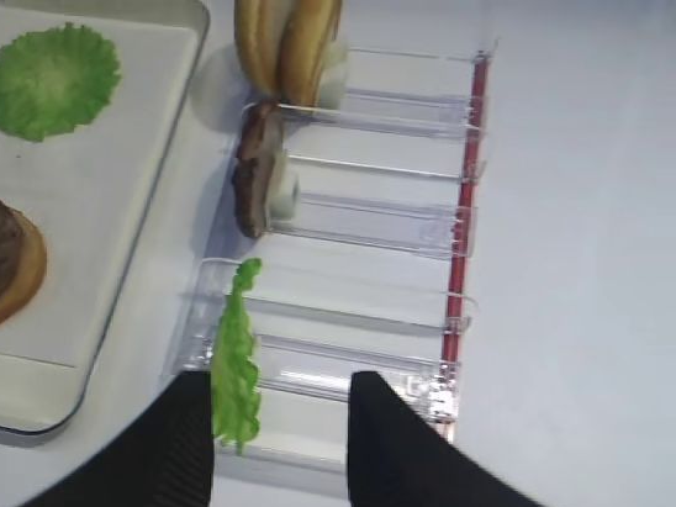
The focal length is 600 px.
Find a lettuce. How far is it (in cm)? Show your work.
Pixel: (233, 370)
Edge pixels: (236, 272), (236, 445)
Apparent span = 445 - 272 = 173 px
Real span ≈ 9.3 cm
Distance = focal length * real span / apparent span = 600 * 9.3 / 173 = 32.3 cm
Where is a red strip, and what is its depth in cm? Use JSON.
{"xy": [449, 354], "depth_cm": 40.0}
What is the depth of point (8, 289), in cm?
40.3
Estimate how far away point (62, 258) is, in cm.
43.8
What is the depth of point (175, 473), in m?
0.087
